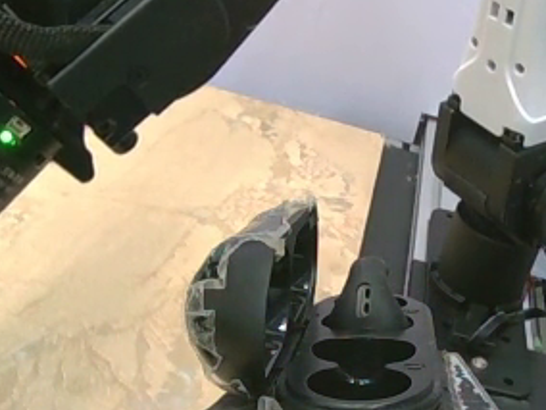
> Point column 6, row 372 and point column 429, row 291: distance?
1) 0.166 m
2) 0.258 m
2)
> Point column 362, row 114 and point column 116, row 407: distance?
1) 1.144 m
2) 1.812 m
3) 0.723 m
4) 0.457 m
4)
> Point column 285, row 237 and point column 450, row 122: distance?
1) 0.714 m
2) 0.342 m
2)
